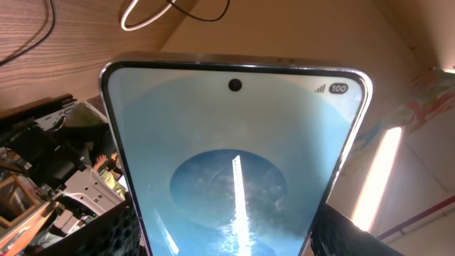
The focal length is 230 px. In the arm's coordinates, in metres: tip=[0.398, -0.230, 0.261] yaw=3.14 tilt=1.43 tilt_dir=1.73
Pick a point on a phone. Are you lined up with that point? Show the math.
Phone: at (234, 125)
Where the gripper would land, going straight down: (225, 210)
Gap right in the image ≈ 0.031 m
Gap up in the image ≈ 0.016 m
Image right, in the arm's axes = (cos(yaw), sin(yaw)) = (cos(3.14), sin(3.14)) = (-1.000, 0.002)
Image up, in the arm's axes = (-sin(yaw), cos(yaw)) = (-0.002, -1.000)
Move = gap right * image right + gap up * image up = 0.031 * (-1.000, 0.002) + 0.016 * (-0.002, -1.000) = (-0.031, -0.016) m
Target = tip + move = (0.398, -0.230) + (-0.031, -0.016) = (0.367, -0.246) m
Length of the move = sqrt((-0.031)^2 + (-0.016)^2) = 0.035 m
Lined up (within 0.02 m)? 0.035 >= 0.02, so no
